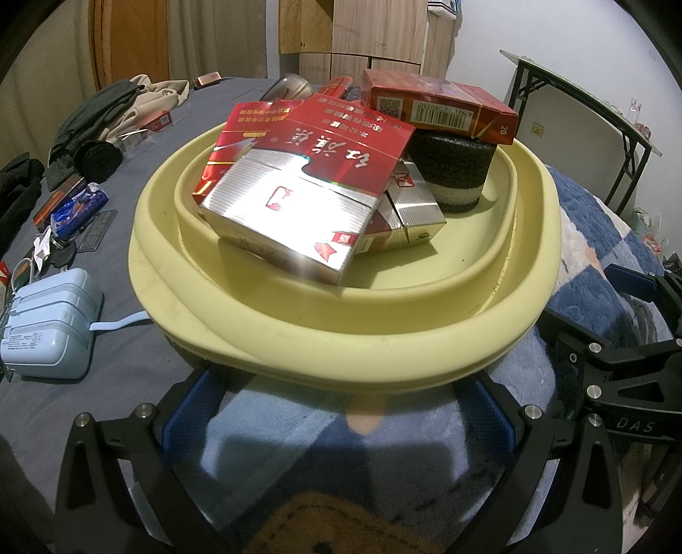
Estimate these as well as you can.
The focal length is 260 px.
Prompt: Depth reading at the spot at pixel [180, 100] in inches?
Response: 12.5 in

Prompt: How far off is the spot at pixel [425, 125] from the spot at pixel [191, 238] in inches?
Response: 4.7 in

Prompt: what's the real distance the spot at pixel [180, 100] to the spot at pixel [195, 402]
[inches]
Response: 19.6 in

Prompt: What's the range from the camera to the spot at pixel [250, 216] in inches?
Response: 2.9 in

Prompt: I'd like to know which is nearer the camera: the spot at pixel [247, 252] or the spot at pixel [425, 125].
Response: the spot at pixel [247, 252]

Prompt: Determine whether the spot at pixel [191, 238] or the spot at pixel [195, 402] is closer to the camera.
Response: the spot at pixel [195, 402]

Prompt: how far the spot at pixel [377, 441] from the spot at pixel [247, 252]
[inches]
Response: 3.3 in

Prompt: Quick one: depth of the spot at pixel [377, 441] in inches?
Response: 3.3 in

